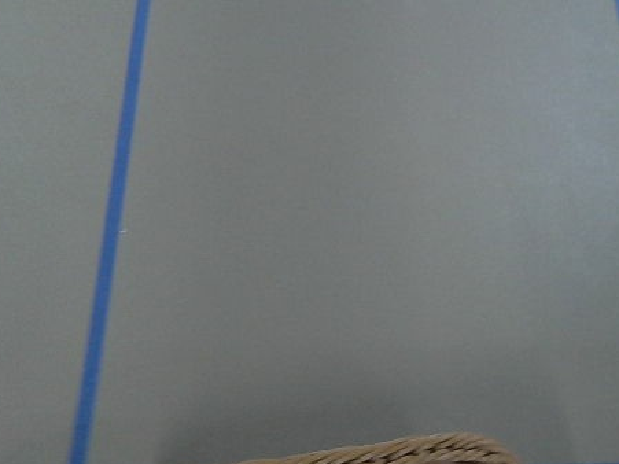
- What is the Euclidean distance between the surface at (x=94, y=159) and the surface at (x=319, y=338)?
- approximately 20.3 cm
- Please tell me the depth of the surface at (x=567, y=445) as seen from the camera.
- approximately 39.6 cm
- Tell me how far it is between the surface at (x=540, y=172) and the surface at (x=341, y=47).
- approximately 18.4 cm
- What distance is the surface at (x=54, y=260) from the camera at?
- approximately 43.1 cm
